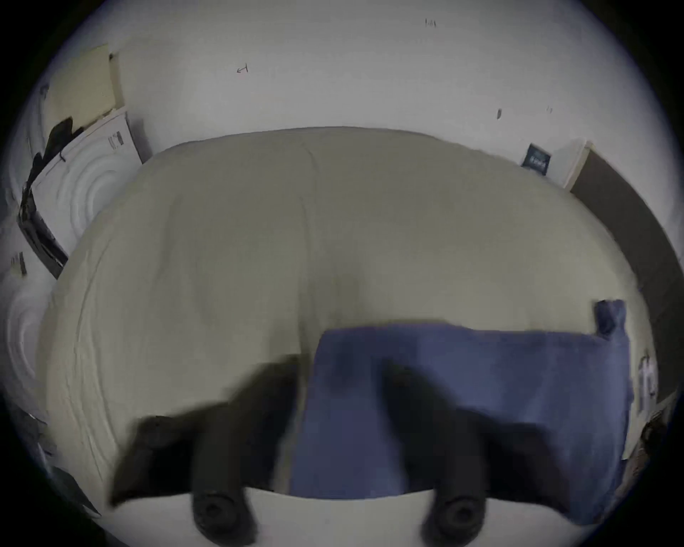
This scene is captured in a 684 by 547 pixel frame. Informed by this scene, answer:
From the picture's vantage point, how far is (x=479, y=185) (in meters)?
0.334

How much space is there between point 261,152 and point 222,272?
1.181 ft

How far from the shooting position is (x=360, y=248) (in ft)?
0.673

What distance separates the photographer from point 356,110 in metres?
0.554

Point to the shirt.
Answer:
[463,389]

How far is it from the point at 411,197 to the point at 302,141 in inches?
13.83

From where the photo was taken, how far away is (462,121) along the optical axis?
524mm

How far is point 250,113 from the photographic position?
55.3 centimetres

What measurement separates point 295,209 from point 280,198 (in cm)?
3.8

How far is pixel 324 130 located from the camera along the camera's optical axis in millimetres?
535

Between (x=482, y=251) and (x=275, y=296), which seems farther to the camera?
(x=482, y=251)

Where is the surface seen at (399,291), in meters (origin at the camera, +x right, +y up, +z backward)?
(0.051, -0.015, -0.175)

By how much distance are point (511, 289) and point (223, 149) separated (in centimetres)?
70.5

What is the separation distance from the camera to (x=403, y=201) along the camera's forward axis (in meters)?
0.264

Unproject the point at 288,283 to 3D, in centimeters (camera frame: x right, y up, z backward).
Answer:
(-4.8, -0.8, -17.8)

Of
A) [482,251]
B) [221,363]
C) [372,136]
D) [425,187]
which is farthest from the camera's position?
[372,136]

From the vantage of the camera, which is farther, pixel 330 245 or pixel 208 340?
pixel 330 245

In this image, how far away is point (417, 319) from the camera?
15.7cm
